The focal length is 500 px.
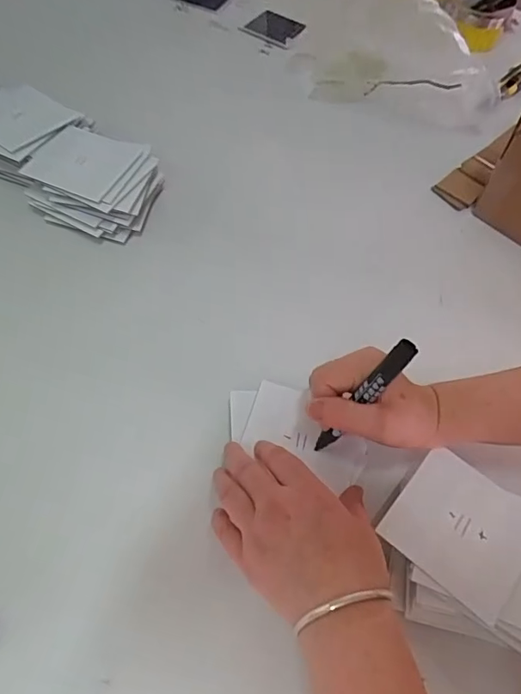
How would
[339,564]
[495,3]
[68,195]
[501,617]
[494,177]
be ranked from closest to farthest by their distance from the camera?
1. [339,564]
2. [501,617]
3. [68,195]
4. [494,177]
5. [495,3]

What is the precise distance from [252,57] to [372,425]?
28.78 inches

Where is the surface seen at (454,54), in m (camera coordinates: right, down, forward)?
(0.239, -0.361, 0.611)

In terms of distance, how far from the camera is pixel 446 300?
55.7 centimetres

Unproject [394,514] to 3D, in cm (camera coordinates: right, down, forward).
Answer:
(9.4, 11.8, 34.9)

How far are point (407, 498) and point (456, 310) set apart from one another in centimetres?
27.3

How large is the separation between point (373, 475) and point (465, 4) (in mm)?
761

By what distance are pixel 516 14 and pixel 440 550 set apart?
3.013 ft

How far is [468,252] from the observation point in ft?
1.870

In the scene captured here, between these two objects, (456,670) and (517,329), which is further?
(517,329)

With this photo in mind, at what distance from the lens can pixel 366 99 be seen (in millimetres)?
696

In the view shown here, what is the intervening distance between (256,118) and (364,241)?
0.356 meters

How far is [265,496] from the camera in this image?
0.318 m

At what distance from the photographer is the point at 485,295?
1.817 ft

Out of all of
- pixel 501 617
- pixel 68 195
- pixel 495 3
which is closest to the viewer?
pixel 501 617

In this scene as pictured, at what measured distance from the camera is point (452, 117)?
0.688 metres

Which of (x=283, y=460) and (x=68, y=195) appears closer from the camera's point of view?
(x=283, y=460)

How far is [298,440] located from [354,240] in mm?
285

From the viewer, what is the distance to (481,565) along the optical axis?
33.4 centimetres

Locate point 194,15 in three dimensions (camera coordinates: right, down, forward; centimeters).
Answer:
(-11.0, -55.6, 82.9)

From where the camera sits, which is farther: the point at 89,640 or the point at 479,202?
the point at 479,202

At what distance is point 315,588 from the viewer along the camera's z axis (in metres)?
0.279

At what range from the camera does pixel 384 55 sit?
65.4 centimetres
